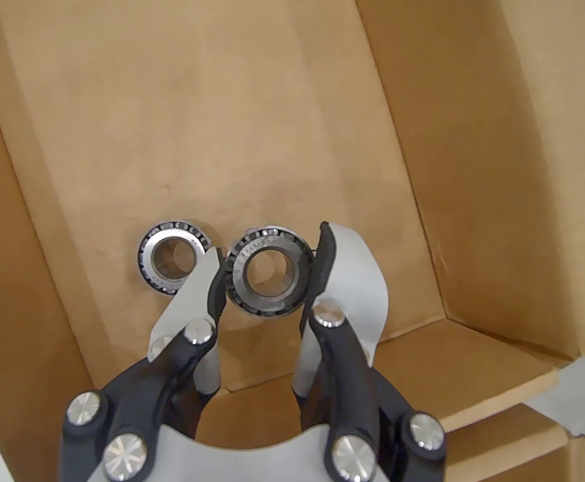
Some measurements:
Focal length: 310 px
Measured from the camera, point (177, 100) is 149 mm away.
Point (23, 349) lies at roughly 112 mm from the camera.
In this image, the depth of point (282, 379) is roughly 163 mm.
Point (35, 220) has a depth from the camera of 142 mm.
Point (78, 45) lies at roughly 140 mm from the camera.
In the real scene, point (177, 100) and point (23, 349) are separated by 137 mm, point to point.
